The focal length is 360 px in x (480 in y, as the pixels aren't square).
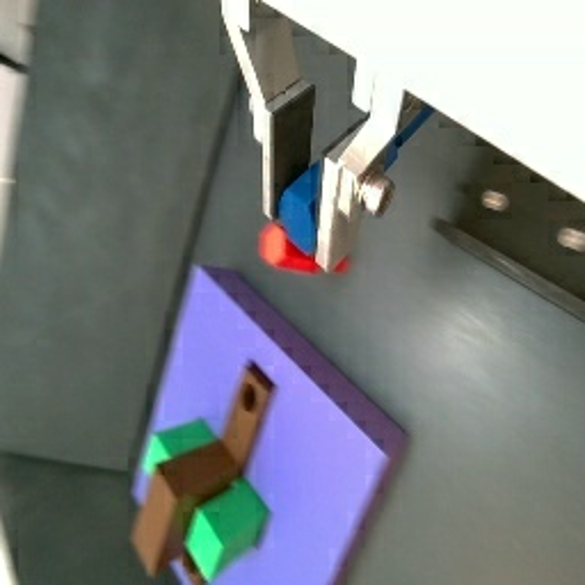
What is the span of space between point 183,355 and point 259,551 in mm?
162

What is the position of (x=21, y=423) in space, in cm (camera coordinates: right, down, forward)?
(-35.4, 13.0, 47.6)

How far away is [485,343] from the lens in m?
0.26

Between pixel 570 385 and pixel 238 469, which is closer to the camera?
pixel 570 385

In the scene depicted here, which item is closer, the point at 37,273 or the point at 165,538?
the point at 165,538

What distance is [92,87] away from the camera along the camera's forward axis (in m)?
0.39

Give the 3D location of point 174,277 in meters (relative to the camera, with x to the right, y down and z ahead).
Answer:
(-0.141, -0.017, 0.457)

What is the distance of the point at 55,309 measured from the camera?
1.457 feet

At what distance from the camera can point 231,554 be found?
0.947ft

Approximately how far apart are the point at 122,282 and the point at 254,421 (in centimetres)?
24.6

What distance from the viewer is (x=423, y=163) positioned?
11.53 inches

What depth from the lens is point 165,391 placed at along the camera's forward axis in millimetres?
397

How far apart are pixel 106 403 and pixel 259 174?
0.32 meters

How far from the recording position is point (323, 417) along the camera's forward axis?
0.923 feet

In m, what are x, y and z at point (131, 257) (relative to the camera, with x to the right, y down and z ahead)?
(-0.191, -0.035, 0.442)

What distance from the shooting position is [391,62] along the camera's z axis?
75 millimetres

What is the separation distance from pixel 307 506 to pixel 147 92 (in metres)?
0.36

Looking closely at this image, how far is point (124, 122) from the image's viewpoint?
1.322 ft

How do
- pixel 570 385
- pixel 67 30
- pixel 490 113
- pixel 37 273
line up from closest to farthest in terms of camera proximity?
1. pixel 490 113
2. pixel 570 385
3. pixel 67 30
4. pixel 37 273

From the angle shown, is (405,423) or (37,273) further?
(37,273)

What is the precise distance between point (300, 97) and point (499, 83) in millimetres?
87

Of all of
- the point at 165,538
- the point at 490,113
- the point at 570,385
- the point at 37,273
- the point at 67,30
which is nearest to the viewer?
the point at 490,113
